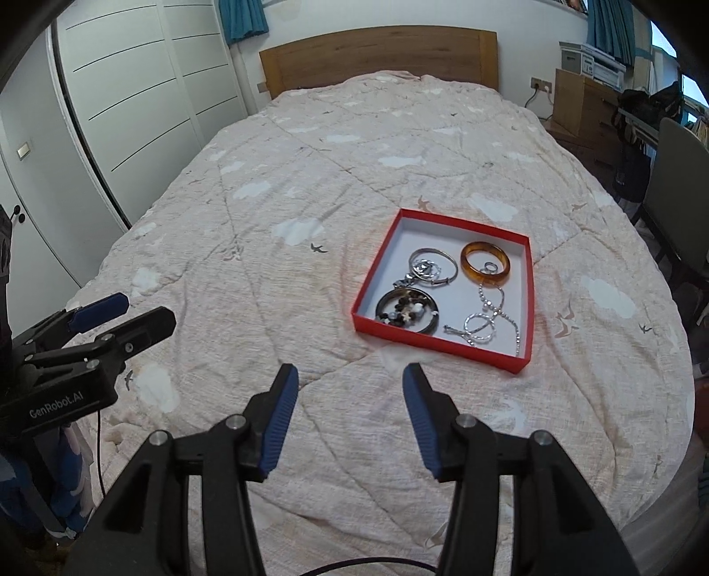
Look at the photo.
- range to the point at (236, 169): 0.726 metres
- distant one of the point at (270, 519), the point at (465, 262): the point at (465, 262)
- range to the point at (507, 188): 0.471 metres
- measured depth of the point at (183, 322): 0.382 metres
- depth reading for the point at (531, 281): 0.291 metres
